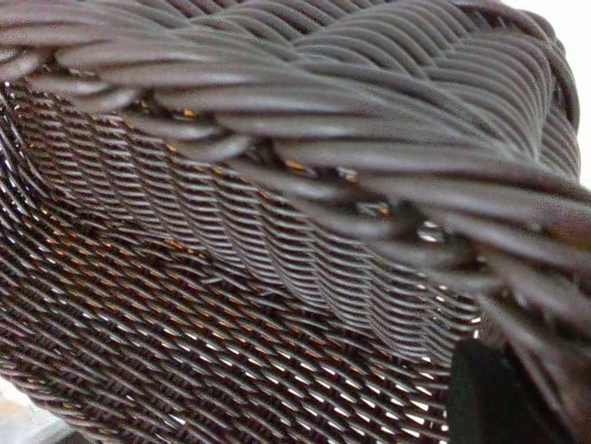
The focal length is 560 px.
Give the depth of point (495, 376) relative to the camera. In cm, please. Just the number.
10.5
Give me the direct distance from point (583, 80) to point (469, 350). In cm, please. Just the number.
24.3
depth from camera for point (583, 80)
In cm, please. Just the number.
30.2
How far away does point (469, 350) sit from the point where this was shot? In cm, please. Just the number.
11.6
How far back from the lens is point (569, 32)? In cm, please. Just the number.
29.9
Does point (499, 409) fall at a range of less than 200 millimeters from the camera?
Yes.
